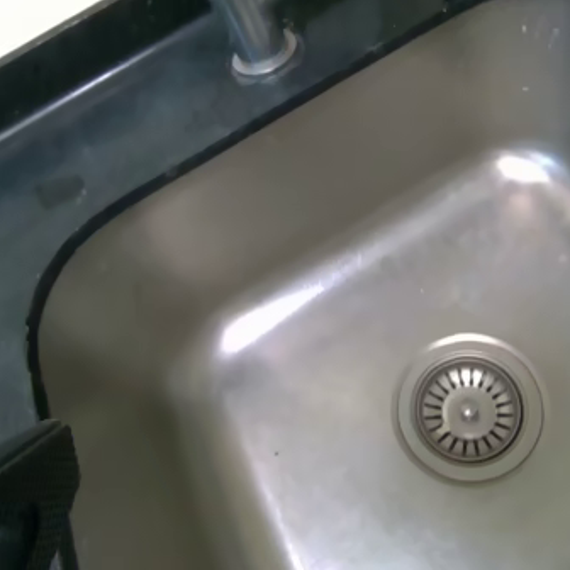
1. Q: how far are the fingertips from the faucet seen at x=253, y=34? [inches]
14.1 inches
